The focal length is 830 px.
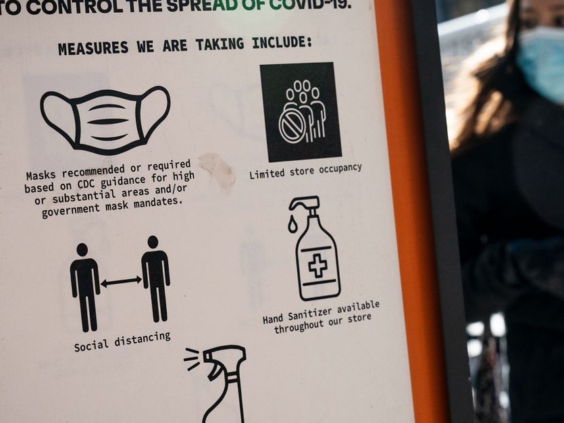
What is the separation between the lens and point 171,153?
50.1 inches

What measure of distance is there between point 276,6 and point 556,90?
4.60ft

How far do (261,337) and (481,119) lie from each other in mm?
1407

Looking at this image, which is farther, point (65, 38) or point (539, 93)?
point (539, 93)

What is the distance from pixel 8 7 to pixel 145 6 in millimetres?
201

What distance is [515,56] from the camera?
253 cm

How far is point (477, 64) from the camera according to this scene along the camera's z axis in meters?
2.59

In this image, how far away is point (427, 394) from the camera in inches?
55.4

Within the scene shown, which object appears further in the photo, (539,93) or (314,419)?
(539,93)

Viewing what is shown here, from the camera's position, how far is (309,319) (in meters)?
1.34

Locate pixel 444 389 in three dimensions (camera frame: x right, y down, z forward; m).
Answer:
(0.28, 0.30, 1.42)

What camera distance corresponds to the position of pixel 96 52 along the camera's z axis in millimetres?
1247

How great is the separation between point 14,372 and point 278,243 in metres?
0.44

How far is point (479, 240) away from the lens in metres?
2.44

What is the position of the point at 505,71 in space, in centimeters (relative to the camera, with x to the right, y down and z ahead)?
(68, -43, 253)

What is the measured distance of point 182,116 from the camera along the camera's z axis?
1.28m

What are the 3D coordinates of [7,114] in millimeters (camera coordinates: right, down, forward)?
(-395, -139, 1196)

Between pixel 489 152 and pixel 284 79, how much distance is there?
1.23 metres

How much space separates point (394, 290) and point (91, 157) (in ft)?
1.77

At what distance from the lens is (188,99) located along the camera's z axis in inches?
50.6
